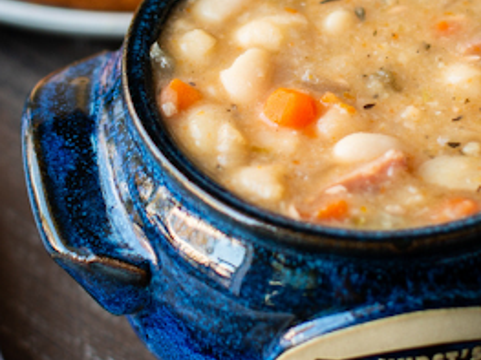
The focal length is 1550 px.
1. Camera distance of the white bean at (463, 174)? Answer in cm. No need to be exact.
30
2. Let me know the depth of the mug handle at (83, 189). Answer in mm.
325
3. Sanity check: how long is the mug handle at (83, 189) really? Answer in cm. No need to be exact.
5
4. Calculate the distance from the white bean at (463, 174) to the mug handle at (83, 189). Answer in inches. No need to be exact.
3
